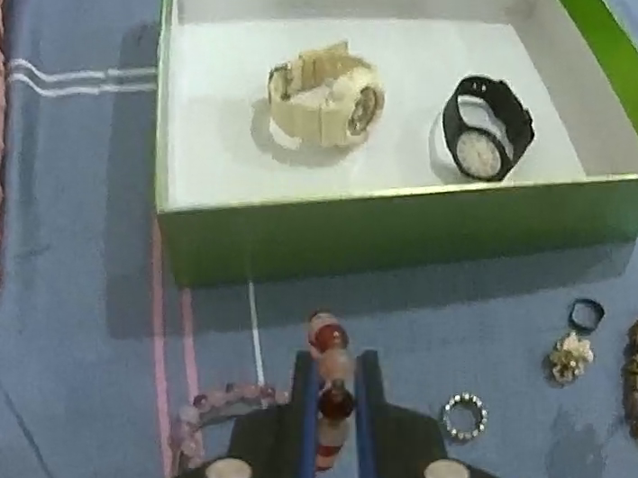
[request] Give a pixel on a green box, and its distance along the optical axis in centimeters. Not visible? Then just say absent.
[reply] (423, 231), 25 cm
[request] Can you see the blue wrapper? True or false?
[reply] false
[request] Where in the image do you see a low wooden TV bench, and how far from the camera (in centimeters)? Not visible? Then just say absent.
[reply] absent
